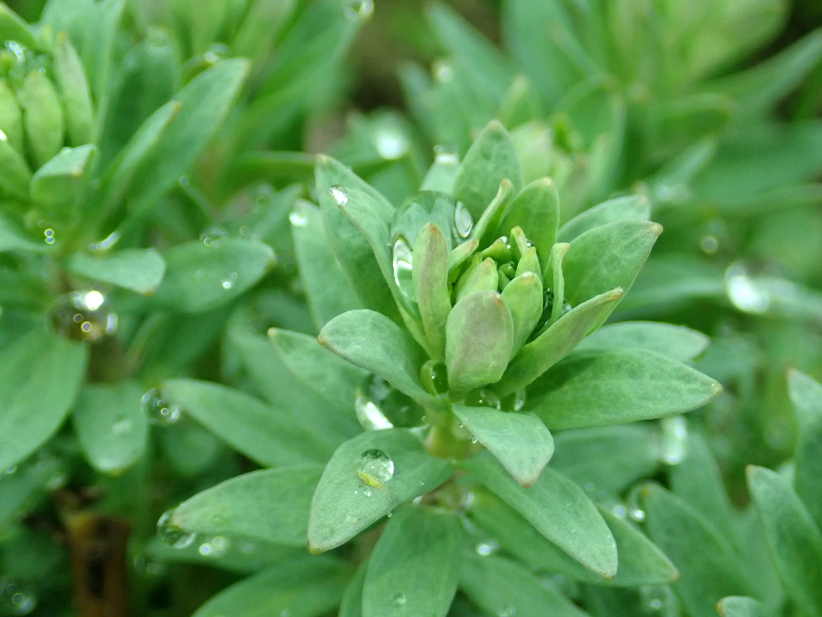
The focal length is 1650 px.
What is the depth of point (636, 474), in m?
0.202
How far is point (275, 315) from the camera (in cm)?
22.9
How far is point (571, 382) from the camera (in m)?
0.180
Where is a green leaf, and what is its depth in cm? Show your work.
Position in the image: (616, 389)
Endpoints: (528, 397), (717, 385)
Size in pixels = sqrt((717 - 528)^2 + (397 - 385)^2) = 189 px
Real size ≈ 2.0 cm
Distance from the camera = focal length * real size / size in pixels = 1650 * 2.0 / 189 = 17.5 cm
